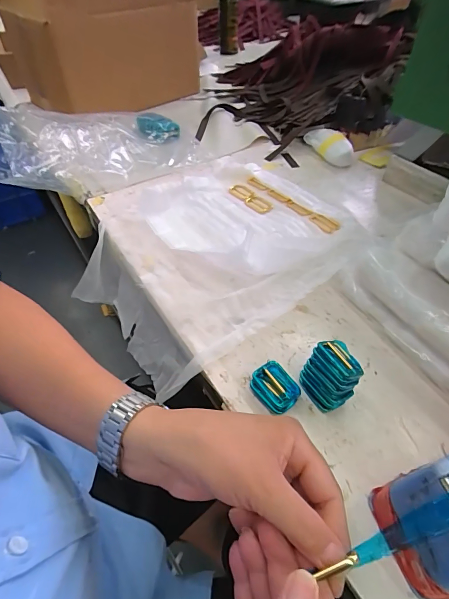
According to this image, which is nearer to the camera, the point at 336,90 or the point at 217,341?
the point at 217,341

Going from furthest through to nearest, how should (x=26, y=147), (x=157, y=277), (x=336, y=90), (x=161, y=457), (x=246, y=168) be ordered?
(x=336, y=90), (x=246, y=168), (x=26, y=147), (x=157, y=277), (x=161, y=457)

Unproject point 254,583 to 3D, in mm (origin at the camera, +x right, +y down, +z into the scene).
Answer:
(20, 185, 224)

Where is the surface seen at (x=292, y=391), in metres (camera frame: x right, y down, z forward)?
(0.064, 0.088, 0.328)

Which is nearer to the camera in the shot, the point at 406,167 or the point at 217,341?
the point at 217,341

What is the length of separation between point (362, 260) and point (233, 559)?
0.316 metres

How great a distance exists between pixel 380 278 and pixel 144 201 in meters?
0.381

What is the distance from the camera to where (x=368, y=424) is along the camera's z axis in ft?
1.074

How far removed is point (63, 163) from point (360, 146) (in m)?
0.560

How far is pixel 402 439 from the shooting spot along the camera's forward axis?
1.050 feet

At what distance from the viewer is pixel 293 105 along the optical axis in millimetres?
793

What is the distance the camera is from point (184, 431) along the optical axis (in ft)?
0.751

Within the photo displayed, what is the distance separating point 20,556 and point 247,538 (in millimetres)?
136

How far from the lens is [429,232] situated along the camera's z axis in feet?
1.123

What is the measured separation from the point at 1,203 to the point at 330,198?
67.51 inches

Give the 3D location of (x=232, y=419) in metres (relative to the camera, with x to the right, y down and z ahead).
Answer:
(0.006, 0.085, 0.244)

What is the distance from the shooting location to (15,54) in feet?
2.825

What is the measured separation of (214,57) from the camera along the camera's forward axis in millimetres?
1178

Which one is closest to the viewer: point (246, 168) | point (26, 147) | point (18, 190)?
point (26, 147)

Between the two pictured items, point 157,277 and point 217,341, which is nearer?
point 217,341

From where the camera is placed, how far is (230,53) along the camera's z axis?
1.233m

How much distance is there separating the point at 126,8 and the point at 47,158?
41.3 centimetres

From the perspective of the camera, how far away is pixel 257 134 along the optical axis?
0.750 meters
